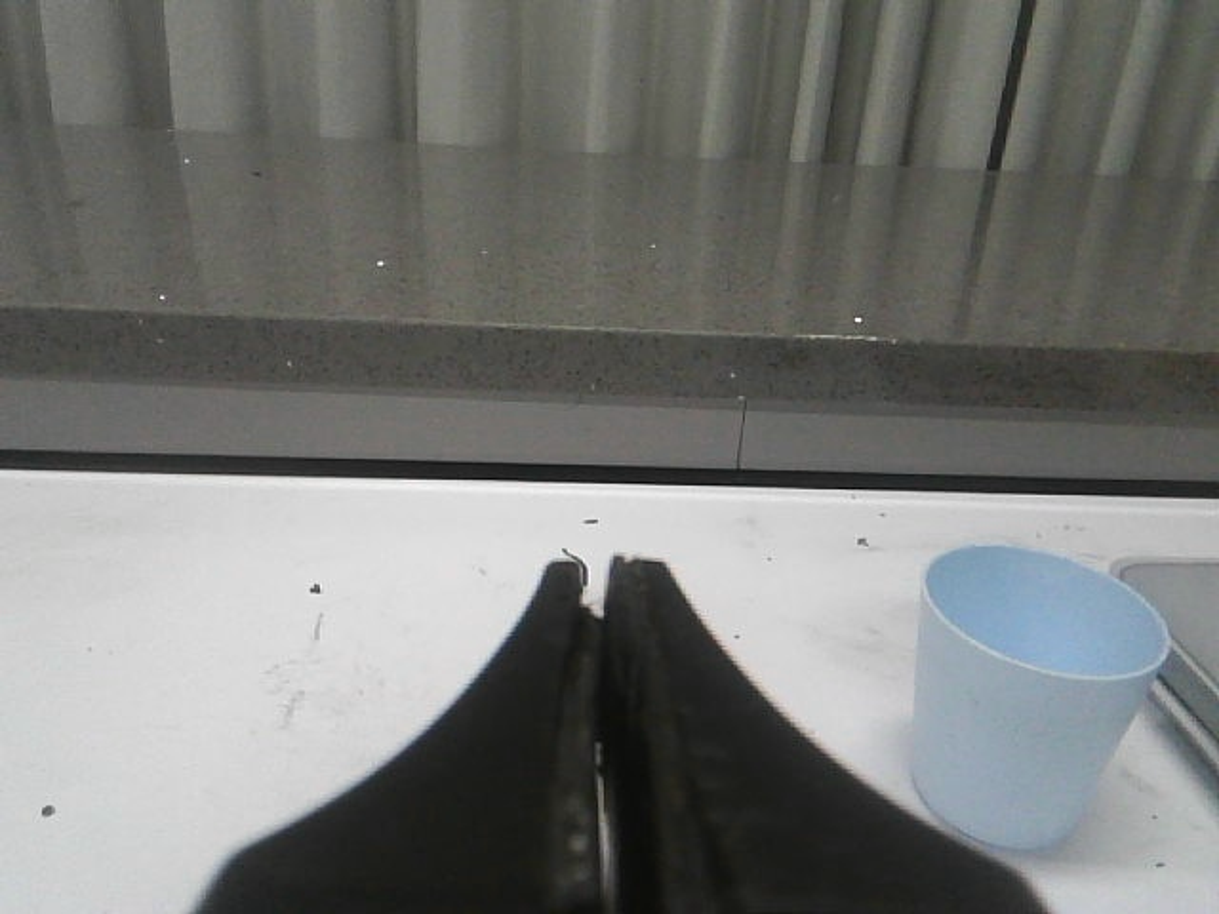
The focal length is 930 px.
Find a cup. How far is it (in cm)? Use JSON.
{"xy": [1052, 680], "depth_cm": 28.7}
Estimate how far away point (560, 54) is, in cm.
108.3
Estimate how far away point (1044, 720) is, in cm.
29.4
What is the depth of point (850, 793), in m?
0.068
